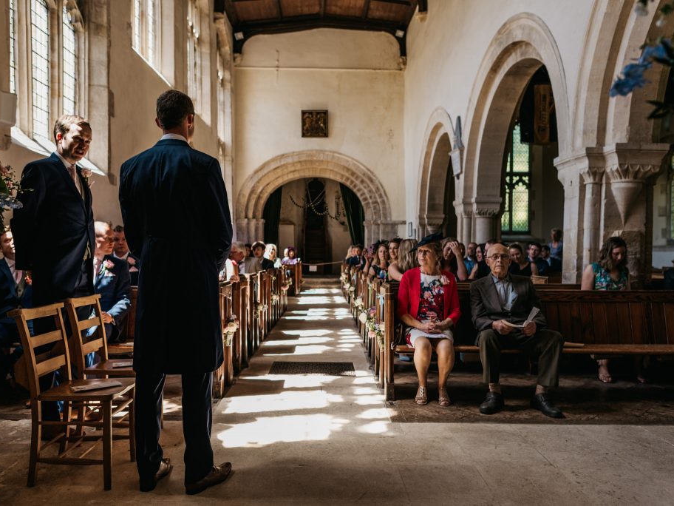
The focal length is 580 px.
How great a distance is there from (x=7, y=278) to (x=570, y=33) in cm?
550

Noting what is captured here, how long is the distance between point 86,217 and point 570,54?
4.90 metres

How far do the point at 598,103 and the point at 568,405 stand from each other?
2949 mm

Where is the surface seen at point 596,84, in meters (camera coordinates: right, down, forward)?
(2.38, -1.55, 5.36)

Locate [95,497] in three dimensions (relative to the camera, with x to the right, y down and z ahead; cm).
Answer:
(-100, 101, 235)

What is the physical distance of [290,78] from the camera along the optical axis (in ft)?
53.6

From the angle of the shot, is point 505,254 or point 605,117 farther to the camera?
point 605,117

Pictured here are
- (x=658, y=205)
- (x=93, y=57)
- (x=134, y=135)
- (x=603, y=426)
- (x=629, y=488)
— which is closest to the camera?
(x=629, y=488)

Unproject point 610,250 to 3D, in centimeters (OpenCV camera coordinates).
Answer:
(223, -2, 474)

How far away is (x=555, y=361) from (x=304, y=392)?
5.73ft

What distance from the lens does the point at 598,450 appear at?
9.86ft

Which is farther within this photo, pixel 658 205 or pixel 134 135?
pixel 658 205

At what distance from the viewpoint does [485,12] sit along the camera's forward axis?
8.56 meters

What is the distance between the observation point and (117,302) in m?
3.87

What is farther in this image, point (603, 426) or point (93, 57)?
point (93, 57)

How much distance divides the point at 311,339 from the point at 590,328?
3.26m

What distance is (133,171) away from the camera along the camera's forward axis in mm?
2320

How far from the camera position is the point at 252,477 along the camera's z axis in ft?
8.45

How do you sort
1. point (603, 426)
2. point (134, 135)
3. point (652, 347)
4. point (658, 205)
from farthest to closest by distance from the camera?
point (658, 205), point (134, 135), point (652, 347), point (603, 426)

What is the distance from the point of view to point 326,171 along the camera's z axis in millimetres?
17325

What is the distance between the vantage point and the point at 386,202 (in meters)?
16.6

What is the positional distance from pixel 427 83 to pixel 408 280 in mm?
9786

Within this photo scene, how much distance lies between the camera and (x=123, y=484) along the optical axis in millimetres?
2482
